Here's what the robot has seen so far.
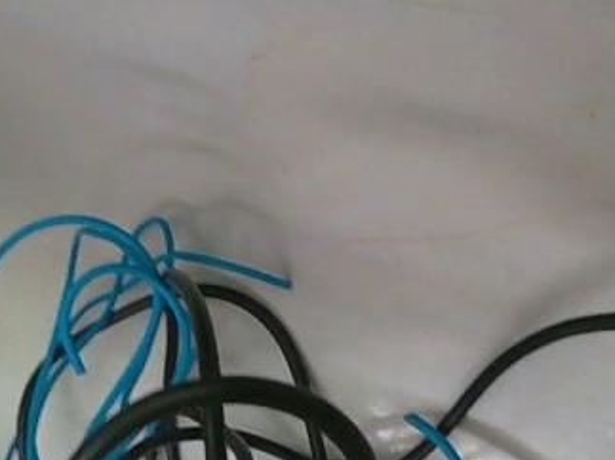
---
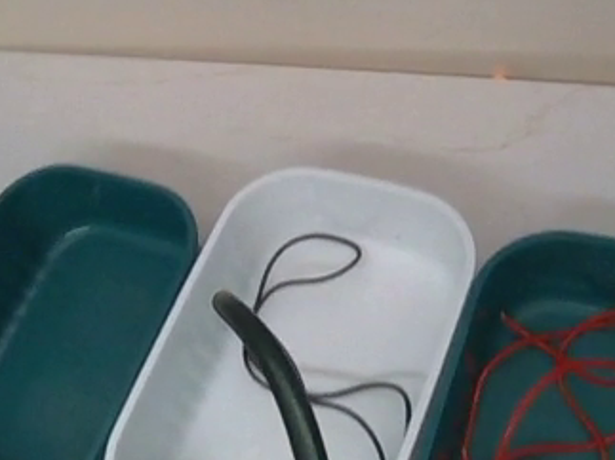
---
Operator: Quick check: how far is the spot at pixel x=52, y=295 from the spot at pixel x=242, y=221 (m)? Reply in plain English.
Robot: Straight-line distance, the spot at pixel x=52, y=295 to the spot at pixel x=242, y=221: 0.168 m.
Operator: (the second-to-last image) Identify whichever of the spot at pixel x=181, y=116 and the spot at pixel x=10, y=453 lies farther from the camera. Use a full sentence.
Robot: Seen from the camera, of the spot at pixel x=181, y=116 and the spot at pixel x=10, y=453 the further one is the spot at pixel x=10, y=453.
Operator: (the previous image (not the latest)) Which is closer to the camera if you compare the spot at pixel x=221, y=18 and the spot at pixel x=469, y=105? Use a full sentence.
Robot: Out of the spot at pixel x=221, y=18 and the spot at pixel x=469, y=105, closest to the camera is the spot at pixel x=469, y=105.
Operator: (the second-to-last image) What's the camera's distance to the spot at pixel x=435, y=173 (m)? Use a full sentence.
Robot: Measured from the camera, the spot at pixel x=435, y=173 is 0.147 m away.
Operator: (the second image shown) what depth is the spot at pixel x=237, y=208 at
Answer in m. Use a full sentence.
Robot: The spot at pixel x=237, y=208 sits 0.480 m from the camera.
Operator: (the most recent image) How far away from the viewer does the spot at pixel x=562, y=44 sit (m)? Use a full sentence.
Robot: The spot at pixel x=562, y=44 appears at a camera distance of 0.535 m.
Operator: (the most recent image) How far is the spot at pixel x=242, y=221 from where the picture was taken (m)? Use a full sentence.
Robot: Relative to the camera, the spot at pixel x=242, y=221 sits at a depth of 0.488 m.
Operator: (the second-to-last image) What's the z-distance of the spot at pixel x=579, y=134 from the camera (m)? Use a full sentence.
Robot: The distance from the camera to the spot at pixel x=579, y=134 is 0.132 m.
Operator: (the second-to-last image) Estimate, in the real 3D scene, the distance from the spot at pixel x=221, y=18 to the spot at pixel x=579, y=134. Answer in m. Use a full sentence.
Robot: The Euclidean distance from the spot at pixel x=221, y=18 to the spot at pixel x=579, y=134 measures 0.081 m.
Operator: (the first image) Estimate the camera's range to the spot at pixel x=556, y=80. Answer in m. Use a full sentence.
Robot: The range from the camera to the spot at pixel x=556, y=80 is 0.133 m.
